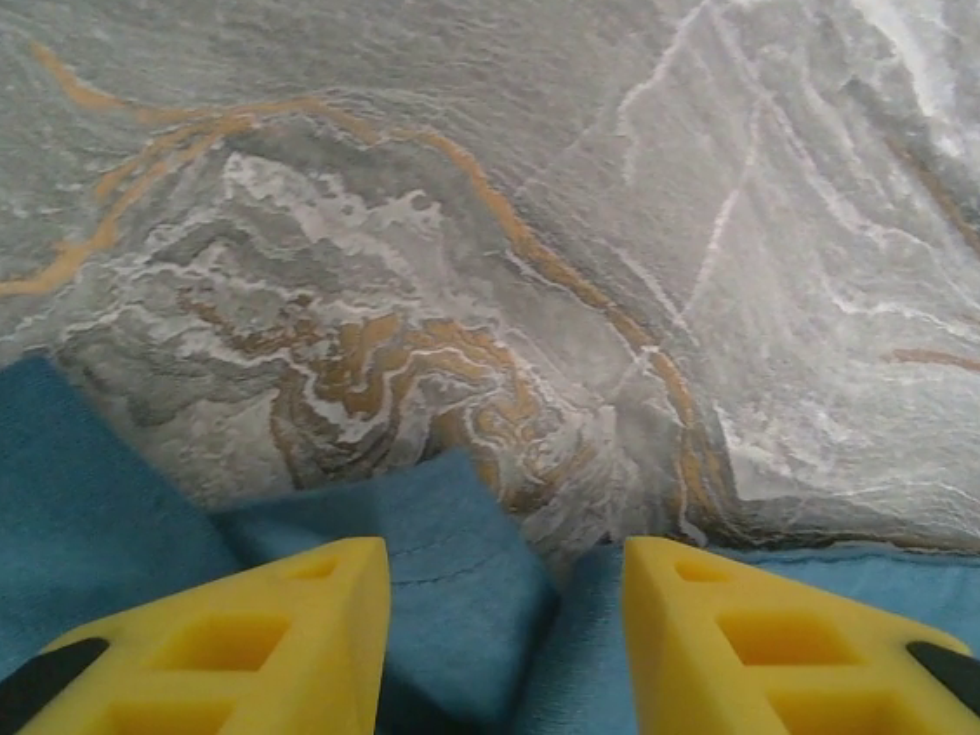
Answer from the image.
Sideways adjustment for the dark teal-blue cotton t-shirt seen at [452, 544]?
Roughly 0.3 in to the left.
Tell me how much farther the gripper must advance to line up with the dark teal-blue cotton t-shirt seen at [452, 544].
Something like 0.7 in.
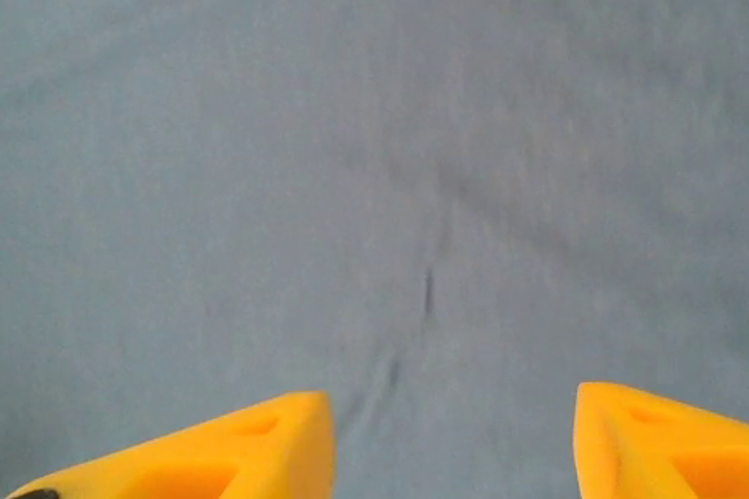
Tell me how much farther the gripper must advance to line up with the cloth seen at [444, 104].
Something like 6.9 in.
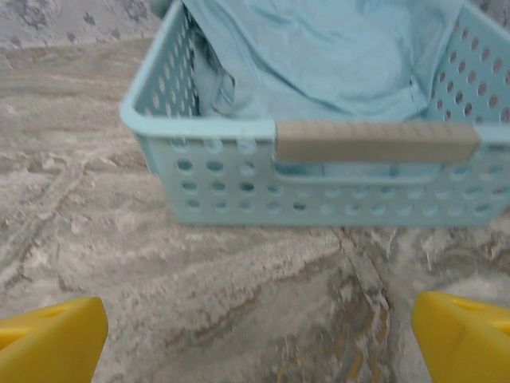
Tell me how much farther the gripper must advance to line up with the grey-brown handle.
Something like 1.8 in.
